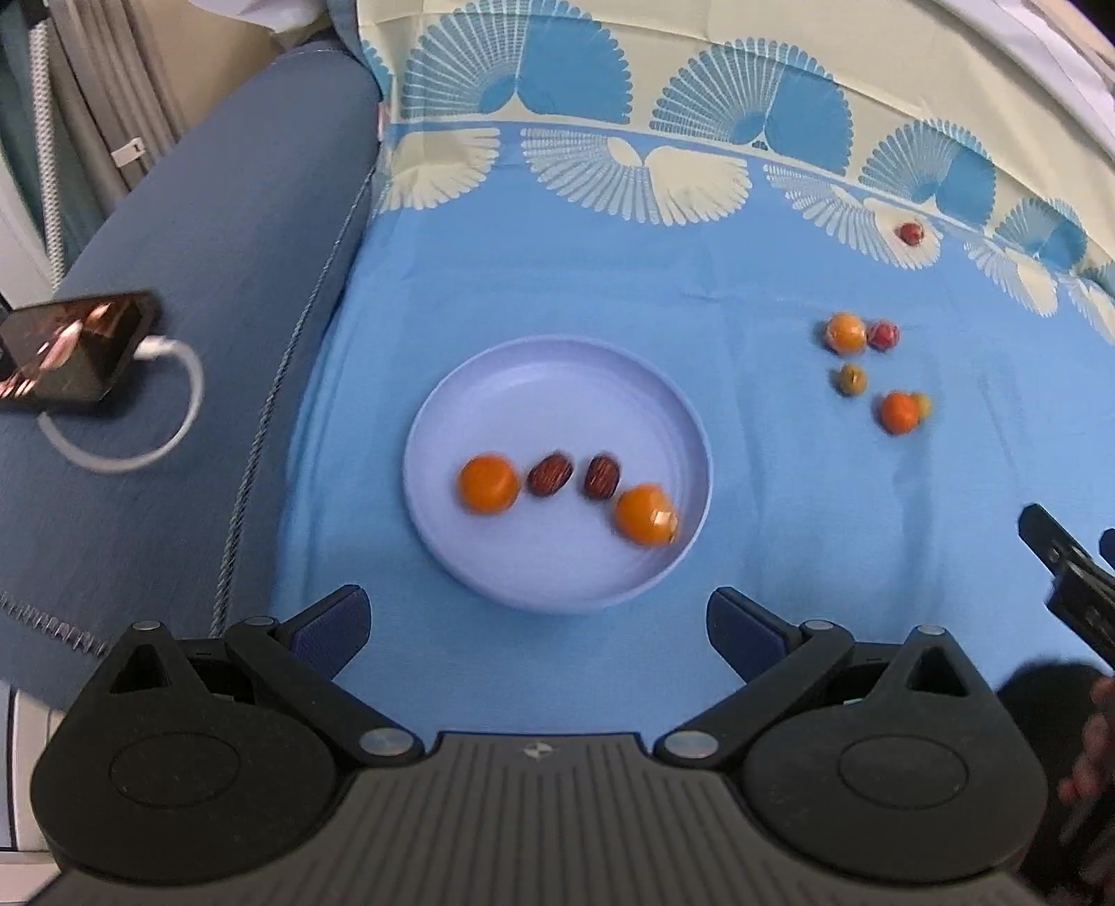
Q: How wide is the round orange at x=486, y=482, for grasping purposes? Round it.
A: Approximately 4 cm
Q: Give your best guess for how wide the lilac plate at x=524, y=401 is. Round it.
A: Approximately 20 cm
Q: The red fruit at x=884, y=334 is how far from the camera? Round it.
A: Approximately 40 cm
Q: distance from camera to the round orange at x=486, y=482? Round it.
A: Approximately 32 cm
Q: Compute the norm of the vector from the round orange at x=486, y=482 to the red fruit at x=884, y=334. Round it.
A: Approximately 39 cm
